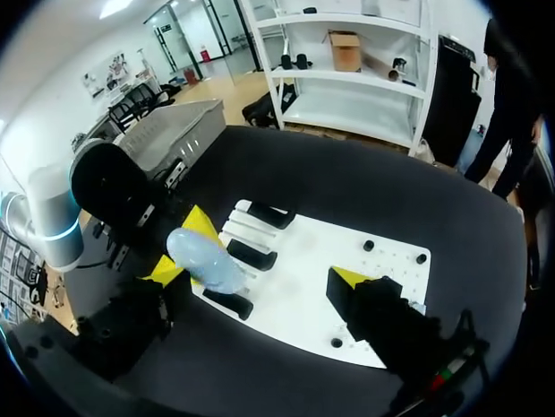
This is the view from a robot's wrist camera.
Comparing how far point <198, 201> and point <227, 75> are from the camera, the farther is point <227, 75>.
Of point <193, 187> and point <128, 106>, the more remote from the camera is point <128, 106>.
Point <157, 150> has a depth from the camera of 1.5 feet.
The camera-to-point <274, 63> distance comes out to 7.0 feet.
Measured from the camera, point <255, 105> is 5.4 feet away.
